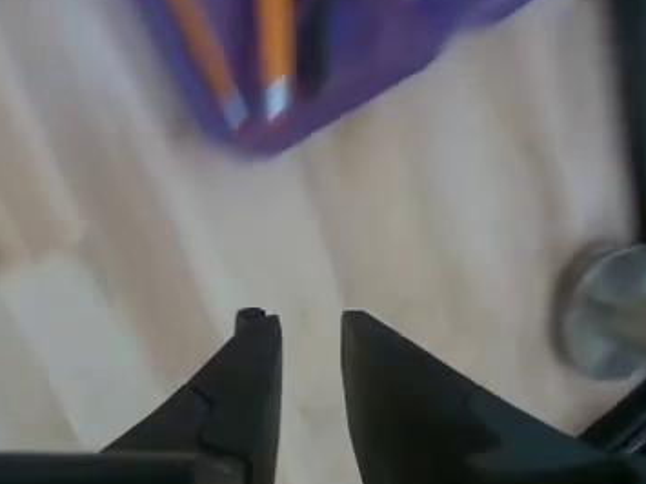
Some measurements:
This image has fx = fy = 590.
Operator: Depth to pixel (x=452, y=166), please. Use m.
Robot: 0.359 m
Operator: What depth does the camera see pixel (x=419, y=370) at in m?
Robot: 0.082 m
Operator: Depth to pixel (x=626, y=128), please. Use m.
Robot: 0.438 m
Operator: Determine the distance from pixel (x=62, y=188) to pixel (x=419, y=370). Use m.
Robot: 0.209 m
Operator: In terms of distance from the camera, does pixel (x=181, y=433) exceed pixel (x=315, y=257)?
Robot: No
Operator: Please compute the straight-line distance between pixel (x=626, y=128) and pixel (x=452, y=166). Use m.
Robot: 0.162 m
